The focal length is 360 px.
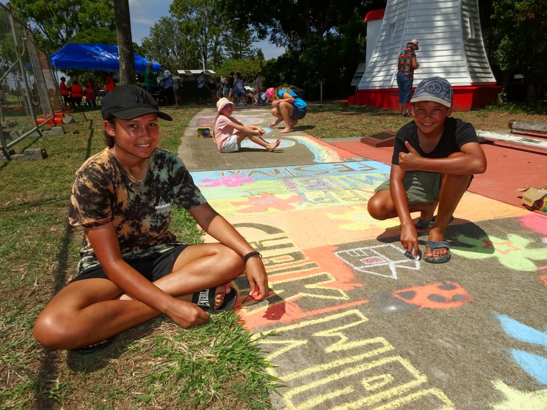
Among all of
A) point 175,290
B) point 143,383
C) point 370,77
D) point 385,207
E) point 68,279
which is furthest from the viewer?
point 370,77

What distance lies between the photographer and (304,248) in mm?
2955

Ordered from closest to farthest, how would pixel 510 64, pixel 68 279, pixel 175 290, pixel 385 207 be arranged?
pixel 175 290 → pixel 68 279 → pixel 385 207 → pixel 510 64

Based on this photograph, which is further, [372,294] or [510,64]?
[510,64]

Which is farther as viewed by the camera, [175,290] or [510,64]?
[510,64]

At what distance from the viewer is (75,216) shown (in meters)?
1.86

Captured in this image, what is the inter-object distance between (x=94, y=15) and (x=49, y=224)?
44.8m

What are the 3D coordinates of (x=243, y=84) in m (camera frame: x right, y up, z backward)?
(-1.61, 6.47, -19.22)

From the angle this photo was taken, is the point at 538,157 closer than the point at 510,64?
Yes

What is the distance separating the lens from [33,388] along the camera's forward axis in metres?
1.63

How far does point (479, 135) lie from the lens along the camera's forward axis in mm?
6973

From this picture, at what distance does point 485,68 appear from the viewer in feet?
42.5

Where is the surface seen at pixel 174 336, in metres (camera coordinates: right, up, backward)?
(-0.53, -0.71, -1.93)

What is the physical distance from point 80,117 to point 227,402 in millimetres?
15179

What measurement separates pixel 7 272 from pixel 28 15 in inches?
1905

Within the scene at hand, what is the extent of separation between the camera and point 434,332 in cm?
191

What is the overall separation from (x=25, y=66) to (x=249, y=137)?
573 cm

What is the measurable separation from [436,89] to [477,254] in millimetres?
1289

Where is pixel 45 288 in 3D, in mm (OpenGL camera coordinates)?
(-1532, -561, -2412)

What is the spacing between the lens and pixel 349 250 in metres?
2.90

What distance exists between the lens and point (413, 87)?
11844mm

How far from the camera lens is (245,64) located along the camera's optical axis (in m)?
55.2

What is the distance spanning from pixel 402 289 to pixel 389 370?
75 cm
